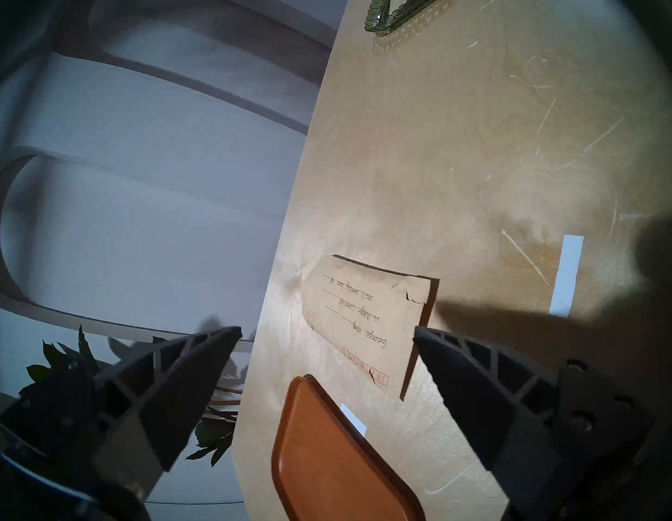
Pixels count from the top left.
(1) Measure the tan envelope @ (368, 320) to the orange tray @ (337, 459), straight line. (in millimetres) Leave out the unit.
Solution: 150
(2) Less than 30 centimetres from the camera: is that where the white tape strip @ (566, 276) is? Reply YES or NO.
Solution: YES
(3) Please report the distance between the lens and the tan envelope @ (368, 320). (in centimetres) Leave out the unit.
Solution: 22.7
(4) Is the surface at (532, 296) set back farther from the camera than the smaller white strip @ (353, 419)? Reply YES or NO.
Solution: NO
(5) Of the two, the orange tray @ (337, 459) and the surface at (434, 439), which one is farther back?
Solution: orange tray @ (337, 459)
